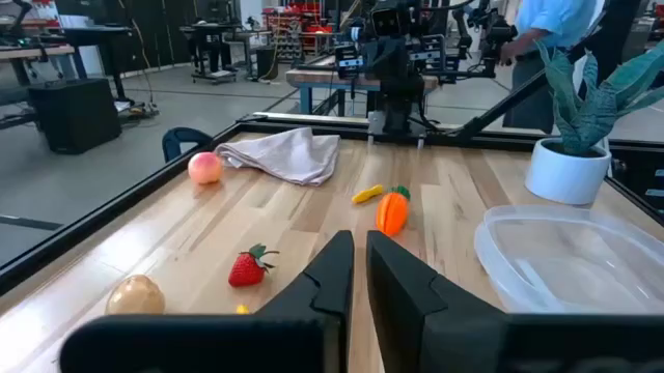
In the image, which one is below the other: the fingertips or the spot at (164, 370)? The spot at (164, 370).
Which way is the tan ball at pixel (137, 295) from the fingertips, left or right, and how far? Left 6.8 inches.
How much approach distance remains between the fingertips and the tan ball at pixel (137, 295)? Around 5.1 inches.
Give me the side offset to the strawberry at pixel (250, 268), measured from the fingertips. Left 3.7 inches.
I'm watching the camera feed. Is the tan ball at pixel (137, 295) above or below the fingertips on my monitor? Below.
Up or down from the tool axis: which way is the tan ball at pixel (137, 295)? Down.
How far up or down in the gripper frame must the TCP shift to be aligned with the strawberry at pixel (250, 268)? Down 5.1 inches.
